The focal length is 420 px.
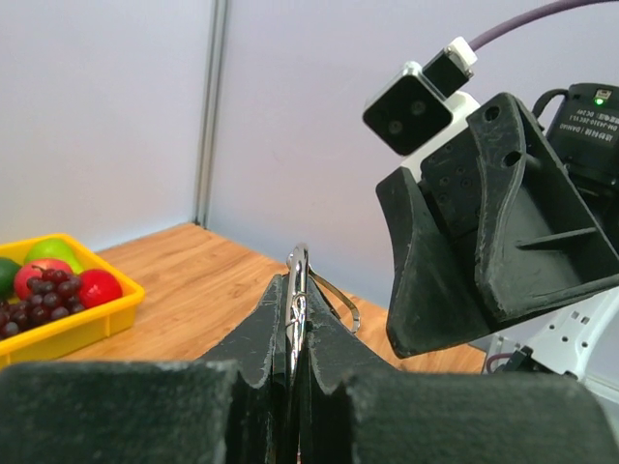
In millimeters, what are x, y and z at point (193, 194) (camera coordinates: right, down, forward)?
(-287, -92, 1030)

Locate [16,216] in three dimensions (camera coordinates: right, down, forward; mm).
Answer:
(-484, -27, 670)

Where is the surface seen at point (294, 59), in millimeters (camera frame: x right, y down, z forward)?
(-31, -352, 853)

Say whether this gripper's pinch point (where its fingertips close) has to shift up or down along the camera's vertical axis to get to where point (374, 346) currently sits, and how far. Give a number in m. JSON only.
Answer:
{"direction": "down", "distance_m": 0.171}

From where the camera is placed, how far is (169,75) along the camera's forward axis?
0.85 m

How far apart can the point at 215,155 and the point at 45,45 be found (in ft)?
1.42

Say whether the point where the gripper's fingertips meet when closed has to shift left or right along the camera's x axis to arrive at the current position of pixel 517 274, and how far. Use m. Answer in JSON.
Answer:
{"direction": "right", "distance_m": 0.079}

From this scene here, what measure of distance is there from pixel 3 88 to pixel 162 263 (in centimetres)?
38.2

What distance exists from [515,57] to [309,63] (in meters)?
0.37

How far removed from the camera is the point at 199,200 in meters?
1.04

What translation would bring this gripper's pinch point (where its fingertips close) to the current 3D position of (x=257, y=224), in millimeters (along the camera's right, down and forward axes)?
(-118, -36, 852)

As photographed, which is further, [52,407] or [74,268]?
[74,268]

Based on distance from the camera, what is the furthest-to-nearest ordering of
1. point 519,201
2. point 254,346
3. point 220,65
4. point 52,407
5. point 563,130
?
point 220,65 > point 563,130 > point 519,201 > point 254,346 > point 52,407

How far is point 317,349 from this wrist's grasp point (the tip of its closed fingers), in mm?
66

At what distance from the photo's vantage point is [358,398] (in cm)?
3.4

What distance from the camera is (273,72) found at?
88.2cm

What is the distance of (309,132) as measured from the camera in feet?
2.88

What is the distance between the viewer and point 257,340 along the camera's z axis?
87 mm

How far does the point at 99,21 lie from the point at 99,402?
822 mm

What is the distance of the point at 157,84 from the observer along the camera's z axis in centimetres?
82.9

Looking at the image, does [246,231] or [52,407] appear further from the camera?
[246,231]

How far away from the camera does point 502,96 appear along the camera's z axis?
20.1 centimetres

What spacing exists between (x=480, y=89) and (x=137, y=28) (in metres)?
0.62

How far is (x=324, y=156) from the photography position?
87.4 centimetres

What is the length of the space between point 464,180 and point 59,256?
64.6cm

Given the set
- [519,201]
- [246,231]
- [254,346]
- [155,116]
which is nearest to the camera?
[254,346]

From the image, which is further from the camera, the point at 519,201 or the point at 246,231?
the point at 246,231
